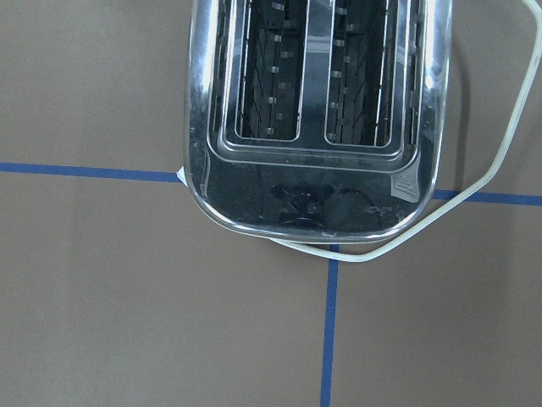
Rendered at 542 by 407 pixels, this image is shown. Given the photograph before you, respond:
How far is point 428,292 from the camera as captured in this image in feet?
1.301

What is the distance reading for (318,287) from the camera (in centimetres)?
40.2

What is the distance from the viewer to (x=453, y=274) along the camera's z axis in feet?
1.299

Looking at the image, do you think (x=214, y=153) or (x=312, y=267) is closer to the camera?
(x=214, y=153)

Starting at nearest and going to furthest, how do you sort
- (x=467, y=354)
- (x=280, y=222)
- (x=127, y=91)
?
(x=280, y=222), (x=467, y=354), (x=127, y=91)

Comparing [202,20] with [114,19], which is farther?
[114,19]

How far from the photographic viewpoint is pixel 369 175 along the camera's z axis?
8.81 inches

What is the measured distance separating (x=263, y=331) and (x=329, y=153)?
243 mm

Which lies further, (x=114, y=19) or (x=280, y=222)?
(x=114, y=19)

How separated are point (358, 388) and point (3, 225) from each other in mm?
411

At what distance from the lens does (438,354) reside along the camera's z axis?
39.4 centimetres

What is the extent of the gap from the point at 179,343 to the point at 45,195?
214 mm

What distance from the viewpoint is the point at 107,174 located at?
16.47 inches

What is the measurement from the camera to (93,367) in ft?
1.349

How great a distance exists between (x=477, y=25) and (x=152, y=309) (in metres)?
0.448

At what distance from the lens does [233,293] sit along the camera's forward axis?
406 mm

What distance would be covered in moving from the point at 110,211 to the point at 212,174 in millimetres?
234

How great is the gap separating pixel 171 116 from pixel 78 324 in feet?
0.788

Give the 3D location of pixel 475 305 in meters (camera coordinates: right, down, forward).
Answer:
(0.205, 0.101, 0.394)

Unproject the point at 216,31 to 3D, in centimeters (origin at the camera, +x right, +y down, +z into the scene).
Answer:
(-3.2, -10.3, 23.4)

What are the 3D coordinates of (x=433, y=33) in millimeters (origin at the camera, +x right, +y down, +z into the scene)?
(94, -99, 227)

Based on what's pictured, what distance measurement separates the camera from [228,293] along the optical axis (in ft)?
1.334

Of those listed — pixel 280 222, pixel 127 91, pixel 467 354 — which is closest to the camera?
pixel 280 222
